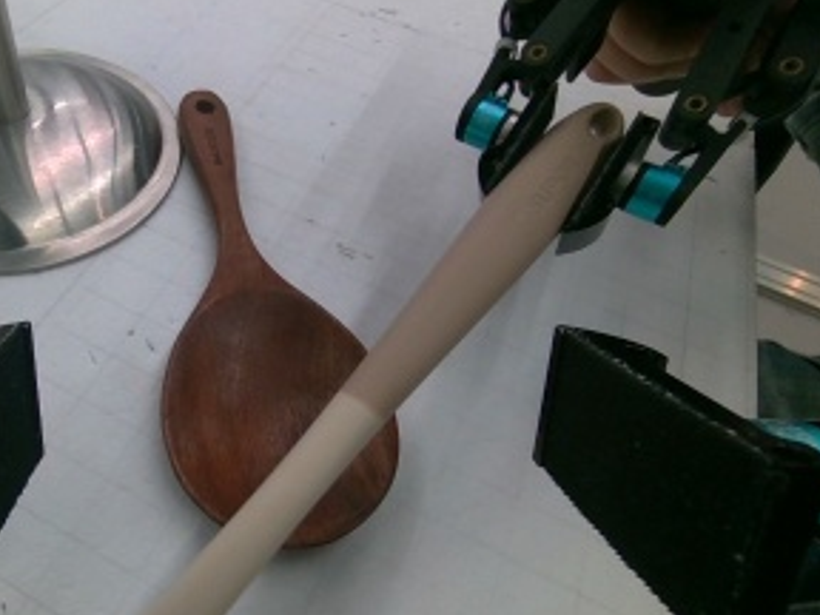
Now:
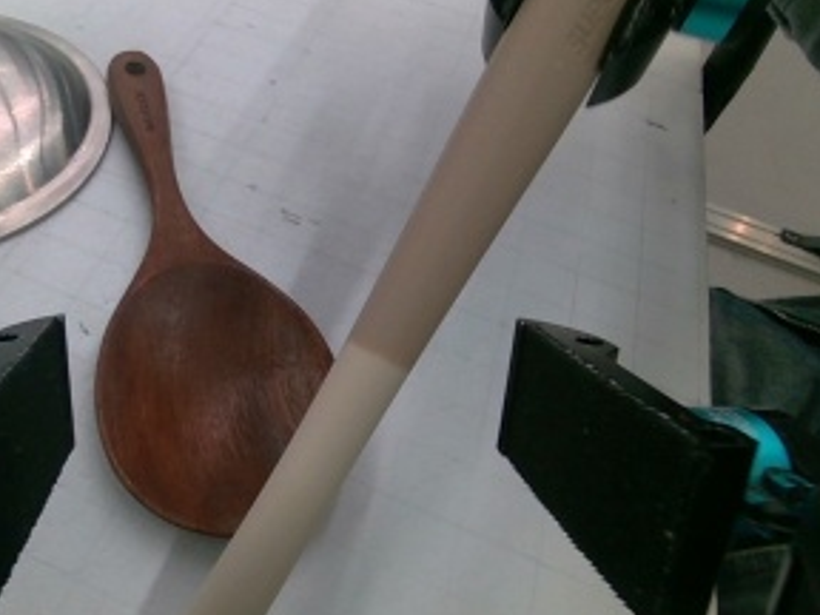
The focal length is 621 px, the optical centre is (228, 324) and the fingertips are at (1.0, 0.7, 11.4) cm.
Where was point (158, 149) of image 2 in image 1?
[224, 182]
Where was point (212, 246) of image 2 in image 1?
[273, 274]
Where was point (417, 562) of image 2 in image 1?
[459, 584]
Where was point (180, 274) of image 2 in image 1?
[243, 300]
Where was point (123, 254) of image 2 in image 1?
[190, 278]
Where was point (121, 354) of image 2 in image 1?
[185, 370]
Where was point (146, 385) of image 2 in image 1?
[208, 401]
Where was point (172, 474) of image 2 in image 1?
[230, 483]
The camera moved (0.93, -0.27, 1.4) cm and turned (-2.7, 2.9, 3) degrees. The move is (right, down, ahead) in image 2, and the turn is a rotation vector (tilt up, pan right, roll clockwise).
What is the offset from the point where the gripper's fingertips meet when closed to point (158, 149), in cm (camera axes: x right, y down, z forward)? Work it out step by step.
Match in image 1: (224, 182)
Lens distortion: small
With the camera's turn undone = (224, 182) rotated by (2.7, -2.9, -3) degrees = (184, 152)
Shift in x = 184 − 158 = 26 px
Pixels from centre = 184 − 228 = -44 px
Depth = (focal length × move right − pixels from centre × move ahead) / shift = (621 × 0.93 − (-44) × 1.4) / 26 = (577.53 − (-61.6)) / 26 = 639.13 / 26 = 24.6 cm
Right of the camera = (x − centre x) × depth / focal length = (158 − 228) × 24.6 / 621 = -2.8 cm
Down from the camera = (y − centre y) × depth / focal length = (149 − 324) × 24.6 / 621 = -6.9 cm
From the fingertips = (right, down, depth) − fingertips = (-2.8, -6.9, 24.6) − (1.0, 0.7, 11.4) = (-3.8, -7.6, 13.2) cm
Between the fingers? no
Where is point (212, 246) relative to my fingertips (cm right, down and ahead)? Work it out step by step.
Match in image 1: (273, 274)
Lens distortion: small
With the camera's turn undone = (273, 274) rotated by (2.7, -2.9, -3) degrees = (238, 243)
Shift in x = 238 − 212 = 26 px
Pixels from centre = 238 − 228 = 10 px
Depth = (focal length × move right − pixels from centre × move ahead) / shift = (621 × 0.93 − 10 × 1.4) / 26 = (577.53 − 14) / 26 = 563.53 / 26 = 21.7 cm
Right of the camera = (x − centre x) × depth / focal length = (212 − 228) × 21.7 / 621 = -0.6 cm
Down from the camera = (y − centre y) × depth / focal length = (246 − 324) × 21.7 / 621 = -2.7 cm
From the fingertips = (right, down, depth) − fingertips = (-0.6, -2.7, 21.7) − (1.0, 0.7, 11.4) = (-1.6, -3.4, 10.3) cm
Between the fingers? no
